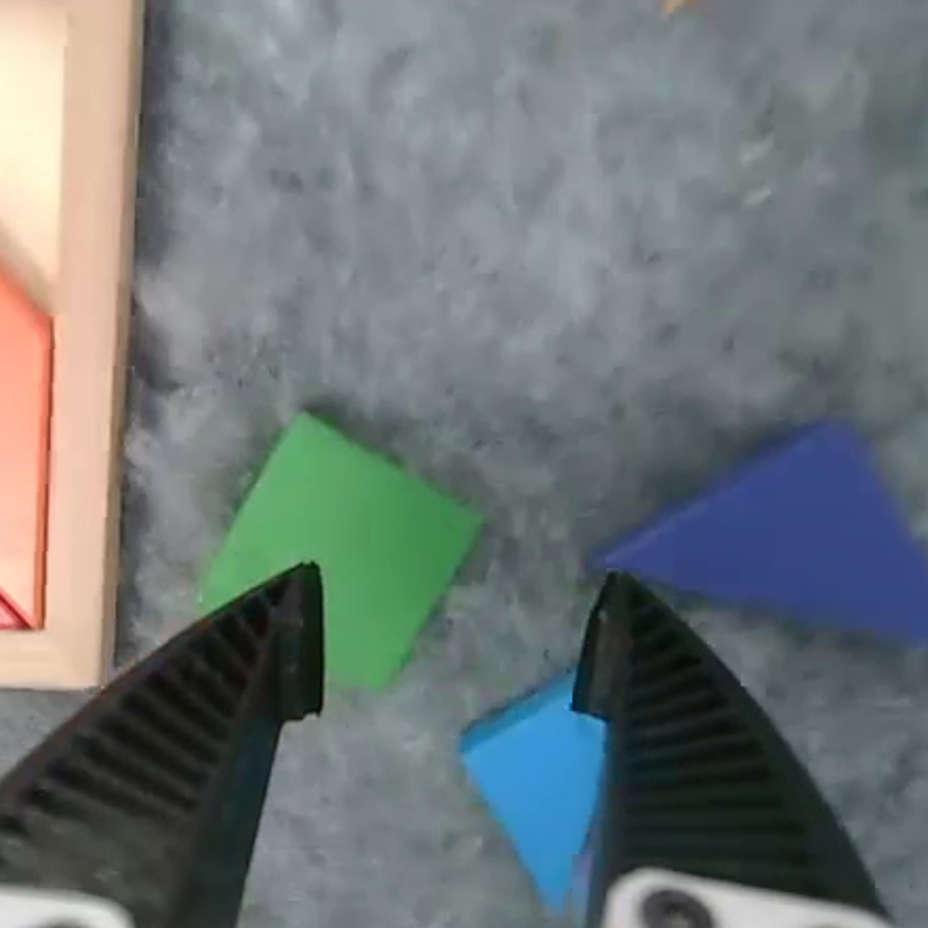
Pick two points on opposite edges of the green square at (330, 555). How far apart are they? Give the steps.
Real size: about 3.6 cm
Edges: (239, 504), (430, 612)
Size in pixels = sqrt((430 - 239)^2 + (612 - 504)^2) = 219 px
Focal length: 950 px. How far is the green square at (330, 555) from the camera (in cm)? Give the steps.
Depth = focal length * real size / size in pixels = 950 * 3.6 / 219 = 15.6 cm
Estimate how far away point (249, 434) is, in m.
0.16
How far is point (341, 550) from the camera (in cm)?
15.6
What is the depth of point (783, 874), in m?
0.08
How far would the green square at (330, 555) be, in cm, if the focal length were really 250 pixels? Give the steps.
Depth = focal length * real size / size in pixels = 250 * 3.6 / 219 = 4.1 cm
